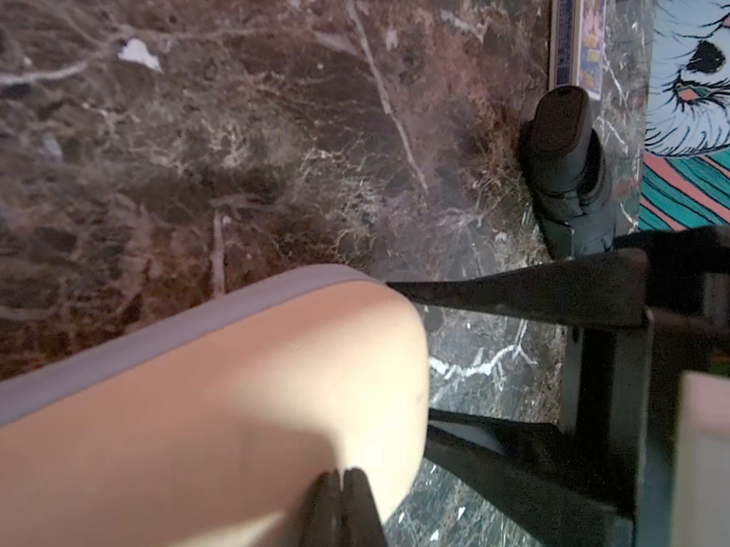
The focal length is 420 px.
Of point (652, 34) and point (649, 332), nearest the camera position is point (649, 332).
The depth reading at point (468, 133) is 21.9 centimetres.
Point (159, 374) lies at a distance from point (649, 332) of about 12.6 centimetres.
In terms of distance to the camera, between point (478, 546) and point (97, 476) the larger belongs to point (478, 546).
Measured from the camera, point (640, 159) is 56.7 centimetres away.
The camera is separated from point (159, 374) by 7.2 centimetres.
